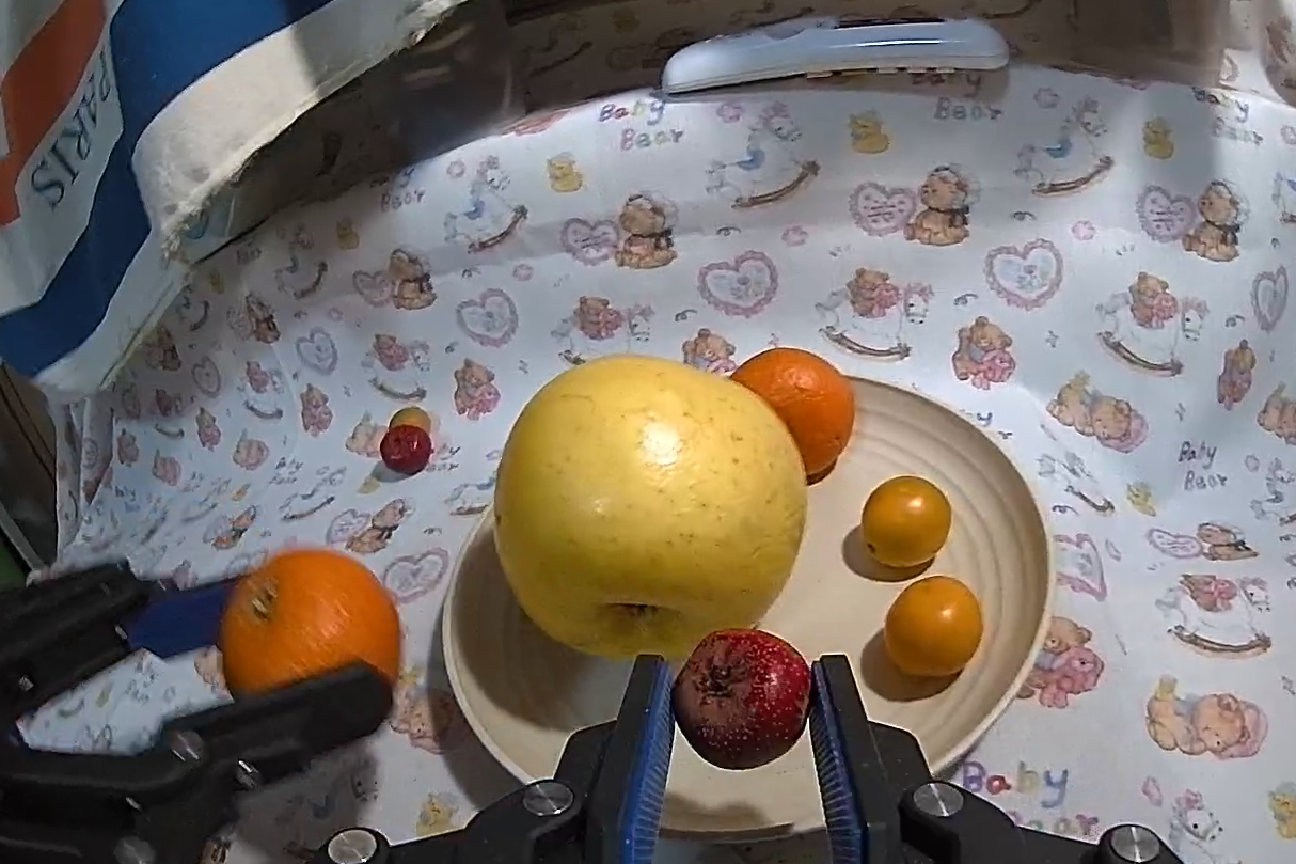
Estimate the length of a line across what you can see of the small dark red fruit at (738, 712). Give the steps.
Actual size ≈ 2.6 cm
Edges: (732, 770), (748, 629)
Size in the image = sqrt((748 - 732)^2 + (770 - 629)^2) = 142 px
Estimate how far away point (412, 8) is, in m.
0.163
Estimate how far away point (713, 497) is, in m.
0.150
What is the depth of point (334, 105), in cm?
34.4
